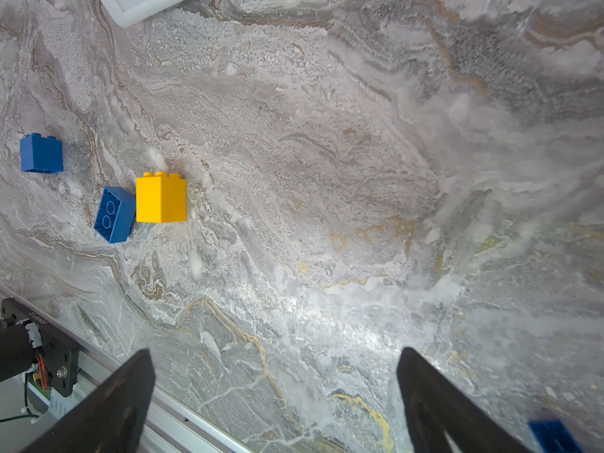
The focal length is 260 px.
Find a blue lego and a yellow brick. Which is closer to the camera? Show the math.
Blue lego: at (42, 159), depth ≈ 33.0 cm
Yellow brick: at (161, 189), depth ≈ 23.0 cm
Depths: 23.0 < 33.0
Closer to the camera: yellow brick
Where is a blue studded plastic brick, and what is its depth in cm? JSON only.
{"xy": [117, 212], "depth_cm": 27.7}
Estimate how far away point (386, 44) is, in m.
0.177
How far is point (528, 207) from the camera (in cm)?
14.8
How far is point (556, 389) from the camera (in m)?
0.145
